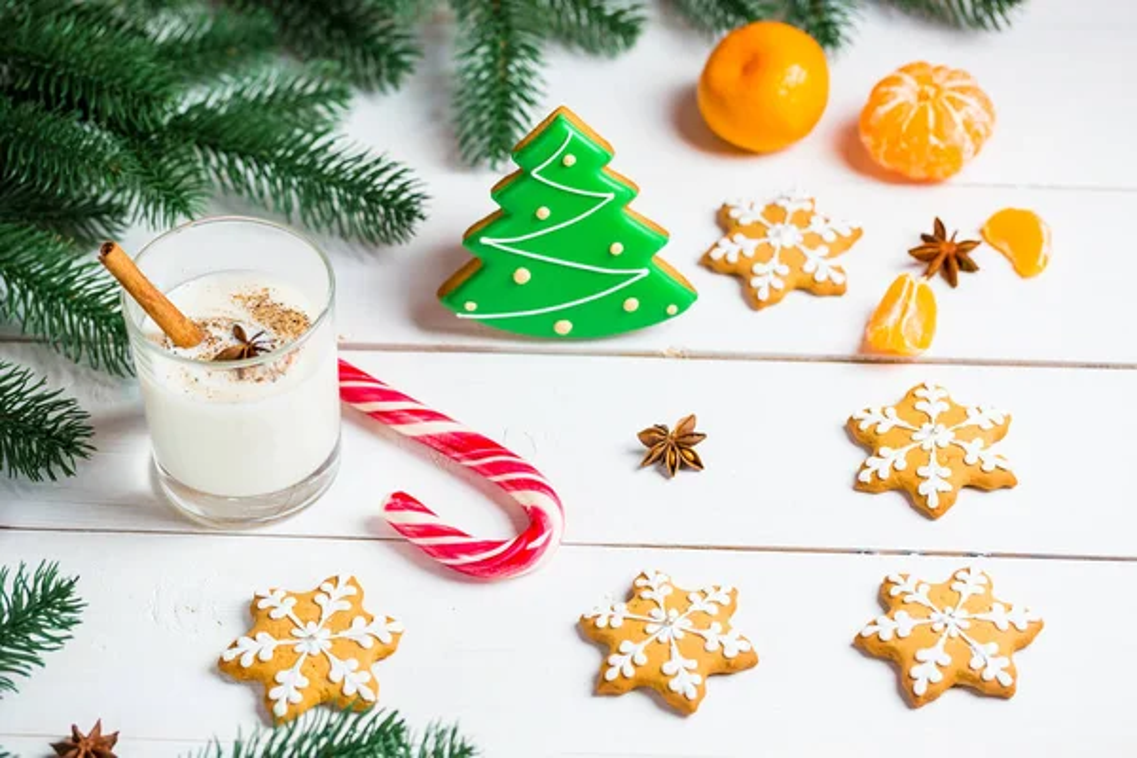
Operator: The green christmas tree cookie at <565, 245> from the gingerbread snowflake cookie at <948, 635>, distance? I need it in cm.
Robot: I get 22.1 centimeters.
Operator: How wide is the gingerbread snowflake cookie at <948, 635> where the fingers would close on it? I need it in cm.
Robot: Maybe 6.4 centimeters.
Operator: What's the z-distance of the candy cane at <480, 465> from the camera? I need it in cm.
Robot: About 85.0 centimeters.
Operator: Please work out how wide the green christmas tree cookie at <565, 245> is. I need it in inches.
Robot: Roughly 3.6 inches.
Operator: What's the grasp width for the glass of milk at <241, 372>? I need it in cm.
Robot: 7.4 centimeters or so.
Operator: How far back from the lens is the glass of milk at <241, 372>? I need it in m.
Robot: About 0.780 meters.
